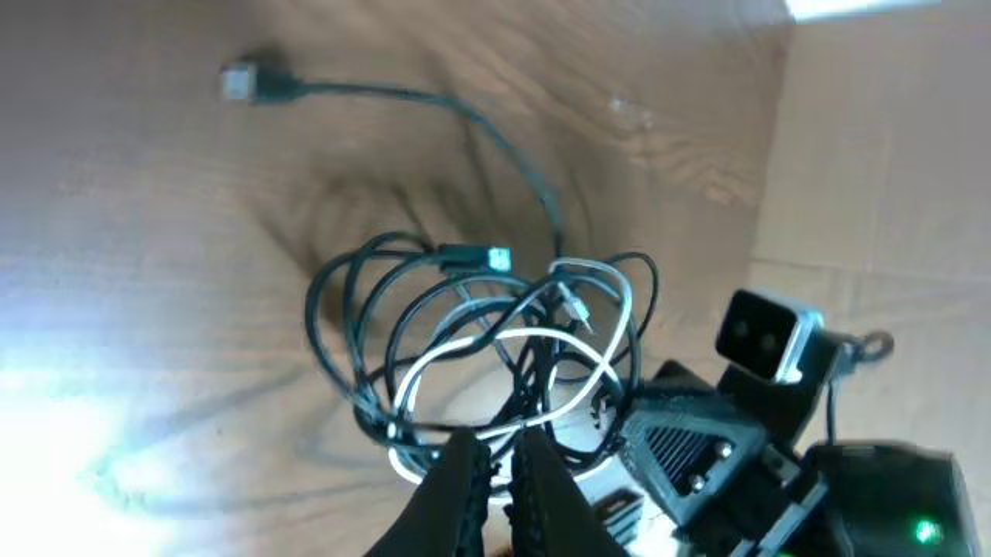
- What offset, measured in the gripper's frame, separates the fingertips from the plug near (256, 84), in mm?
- left: 113 millimetres, up: 51 millimetres, forward: 177 millimetres
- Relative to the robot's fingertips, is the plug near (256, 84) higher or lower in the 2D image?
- higher
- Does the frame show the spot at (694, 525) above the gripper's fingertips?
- no
